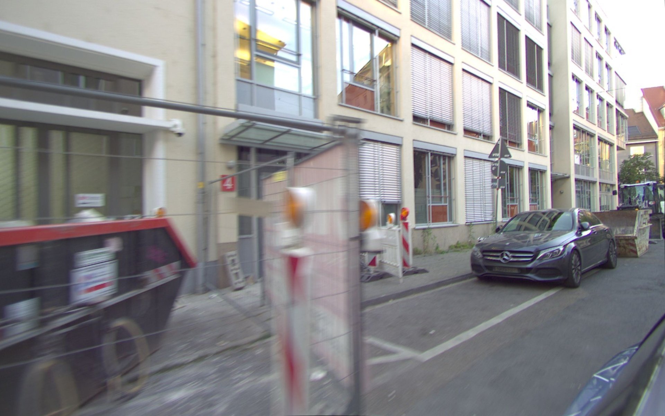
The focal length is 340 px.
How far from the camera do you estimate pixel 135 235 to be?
6786mm

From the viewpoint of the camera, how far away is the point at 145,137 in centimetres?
618

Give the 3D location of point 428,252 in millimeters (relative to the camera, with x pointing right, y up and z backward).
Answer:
(3086, -1424, -10525)

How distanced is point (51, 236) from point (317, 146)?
19.7 feet

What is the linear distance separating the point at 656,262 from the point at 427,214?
5645 millimetres

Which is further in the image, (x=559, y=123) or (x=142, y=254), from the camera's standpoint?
(x=559, y=123)

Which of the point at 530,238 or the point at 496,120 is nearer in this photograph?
the point at 530,238

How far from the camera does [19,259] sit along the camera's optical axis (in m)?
2.30

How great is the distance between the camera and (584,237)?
6540 mm

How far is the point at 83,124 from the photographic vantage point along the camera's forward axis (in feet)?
18.7

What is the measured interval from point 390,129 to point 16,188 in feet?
27.1

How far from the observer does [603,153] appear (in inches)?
1073

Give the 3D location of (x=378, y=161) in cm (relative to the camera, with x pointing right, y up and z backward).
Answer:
(143, 117, -970)

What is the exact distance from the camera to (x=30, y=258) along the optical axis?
236 cm

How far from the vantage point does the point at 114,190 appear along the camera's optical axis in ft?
19.5

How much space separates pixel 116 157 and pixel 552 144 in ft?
81.7

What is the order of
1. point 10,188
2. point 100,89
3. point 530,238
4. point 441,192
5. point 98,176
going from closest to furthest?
point 100,89, point 10,188, point 98,176, point 530,238, point 441,192

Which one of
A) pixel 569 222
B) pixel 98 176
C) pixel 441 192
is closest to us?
pixel 98 176

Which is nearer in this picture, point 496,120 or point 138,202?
point 138,202

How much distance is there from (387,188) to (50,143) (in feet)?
24.9

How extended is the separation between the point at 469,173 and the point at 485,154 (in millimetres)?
1373

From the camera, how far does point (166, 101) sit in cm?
160

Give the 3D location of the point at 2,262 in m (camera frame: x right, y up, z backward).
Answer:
(-2.07, -0.36, -2.19)
